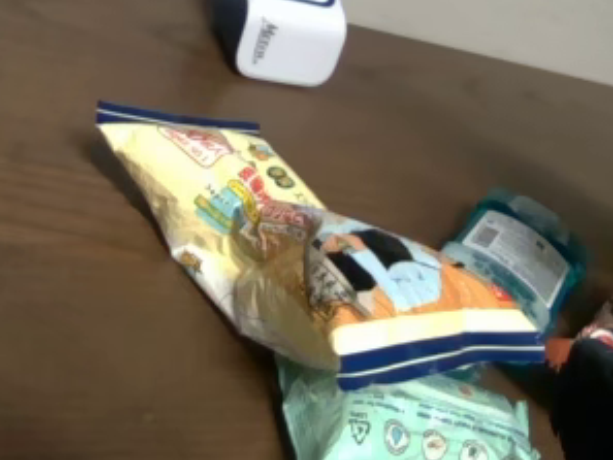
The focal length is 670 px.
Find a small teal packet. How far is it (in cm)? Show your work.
Position in the image: (417, 444)
Opposite edges: (288, 425), (536, 454)
Span in pixels = sqrt((536 - 288)^2 + (454 - 425)^2) = 250 px
Actual span ≈ 10.6 cm
Depth = focal length * actual span / span in pixels = 670 * 10.6 / 250 = 28.4 cm
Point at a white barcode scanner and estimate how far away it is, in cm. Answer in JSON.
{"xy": [279, 21], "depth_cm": 49.0}
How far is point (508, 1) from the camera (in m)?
0.724
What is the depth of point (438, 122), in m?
0.579
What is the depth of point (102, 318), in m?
0.295
